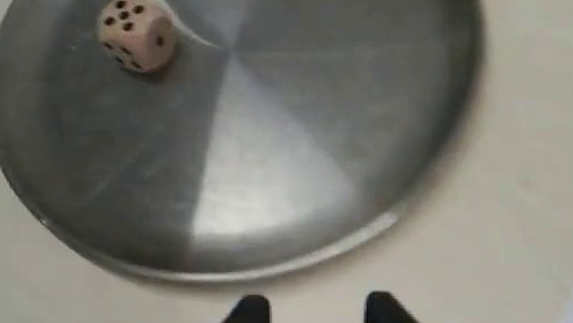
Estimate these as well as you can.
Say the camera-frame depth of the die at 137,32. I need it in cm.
28.6cm.
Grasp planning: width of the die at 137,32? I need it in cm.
4.3cm.
